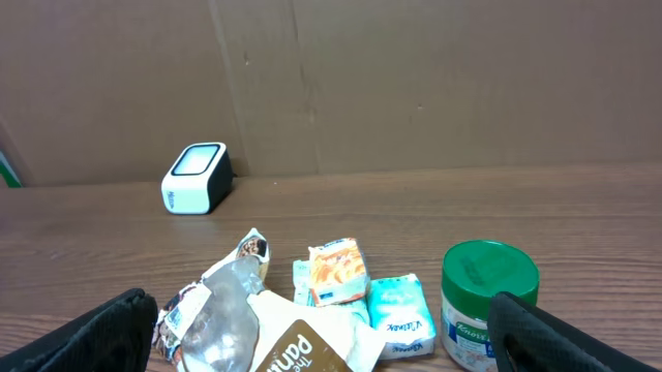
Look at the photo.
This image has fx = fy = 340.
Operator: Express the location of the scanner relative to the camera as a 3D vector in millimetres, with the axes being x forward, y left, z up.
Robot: 559, 219, 11
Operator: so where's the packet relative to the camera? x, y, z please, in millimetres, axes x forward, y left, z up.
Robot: 306, -10, -79
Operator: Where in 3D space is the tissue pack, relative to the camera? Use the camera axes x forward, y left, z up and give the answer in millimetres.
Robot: 281, -63, -111
